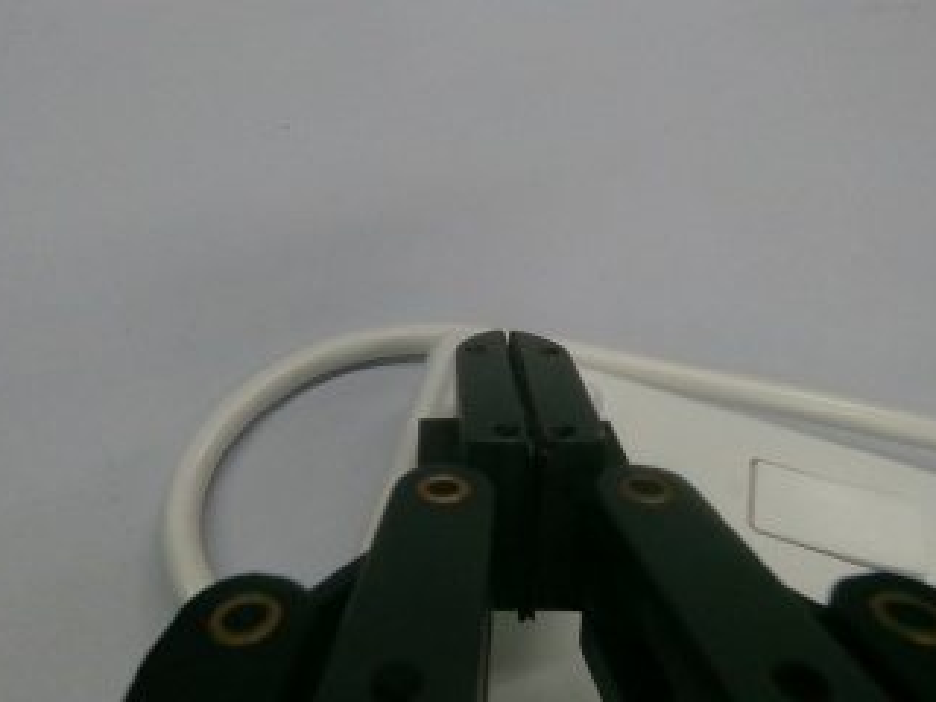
What distance separates the strip at pixel (843, 513) from the camera, in cm?
=> 11.1 centimetres.
What would the strip at pixel (843, 513) measure tip to tip, in cm?
=> 3.1 centimetres.
